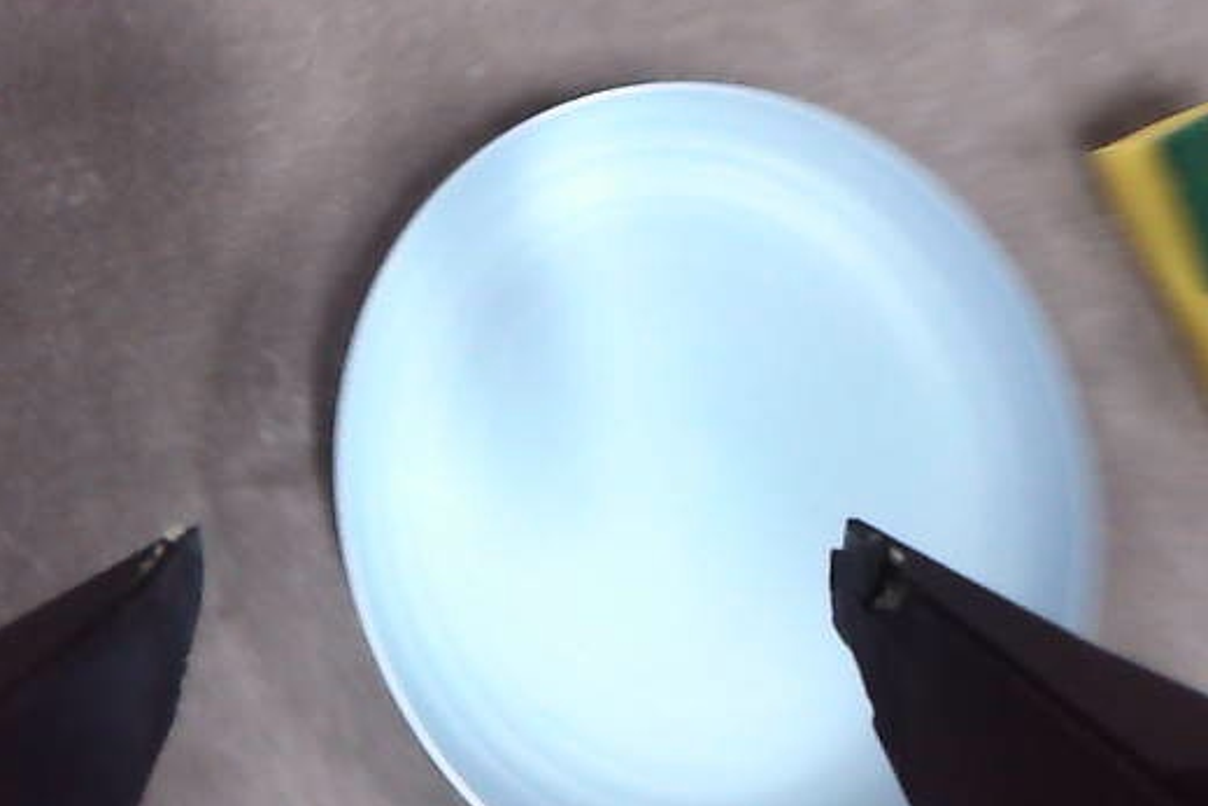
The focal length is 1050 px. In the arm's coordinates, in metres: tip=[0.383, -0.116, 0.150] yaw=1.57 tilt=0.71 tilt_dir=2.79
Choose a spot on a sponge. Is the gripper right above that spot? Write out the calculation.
Sponge: pixel (1167, 175)
Going straight down, the gripper lands at: (380, 610)
Offset right in the picture ~ 0.251 m
Offset up in the picture ~ 0.139 m
Picture right, in the arm's axes = (cos(yaw), sin(yaw)) = (cos(1.57), sin(1.57)) = (0.001, 1.000)
Picture up, in the arm's axes = (-sin(yaw), cos(yaw)) = (-1.000, 0.001)
Move = offset right * picture right + offset up * picture up = 0.251 * (0.001, 1.000) + 0.139 * (-1.000, 0.001) = (-0.139, 0.251) m
New position = tip + move = (0.383, -0.116) + (-0.139, 0.251) = (0.244, 0.135) m
Distance to move = sqrt((-0.139)**2 + 0.251**2) = 0.287 m
Lined up (within 0.02 m)? 0.287 >= 0.02, so no
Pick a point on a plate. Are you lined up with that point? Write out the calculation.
Plate: pixel (692, 327)
Going straight down, the gripper lands at: (380, 610)
Offset right in the picture ~ 0.088 m
Offset up in the picture ~ 0.079 m
Picture right, in the arm's axes = (cos(yaw), sin(yaw)) = (cos(1.57), sin(1.57)) = (0.001, 1.000)
Picture up, in the arm's axes = (-sin(yaw), cos(yaw)) = (-1.000, 0.001)
Move = offset right * picture right + offset up * picture up = 0.088 * (0.001, 1.000) + 0.079 * (-1.000, 0.001) = (-0.079, 0.088) m
New position = tip + move = (0.383, -0.116) + (-0.079, 0.088) = (0.304, -0.028) m
Distance to move = sqrt((-0.079)**2 + 0.088**2) = 0.118 m
Lined up (within 0.02 m)? 0.118 >= 0.02, so no
